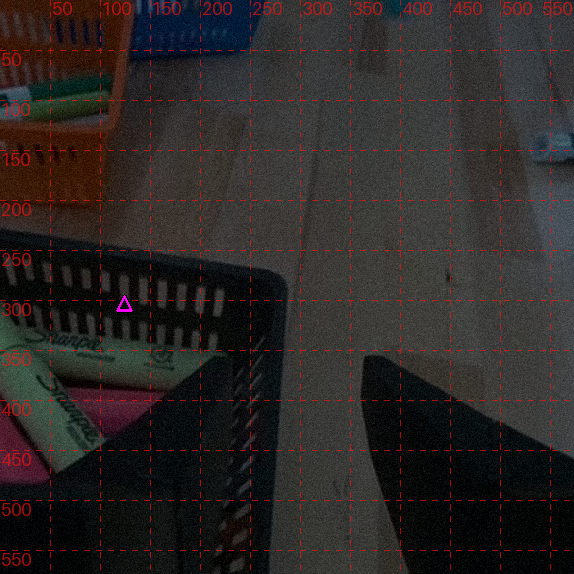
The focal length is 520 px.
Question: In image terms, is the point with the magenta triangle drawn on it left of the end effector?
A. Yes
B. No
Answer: A. Yes

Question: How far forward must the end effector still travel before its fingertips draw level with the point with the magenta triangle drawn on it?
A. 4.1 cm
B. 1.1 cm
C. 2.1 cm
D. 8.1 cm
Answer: D. 8.1 cm

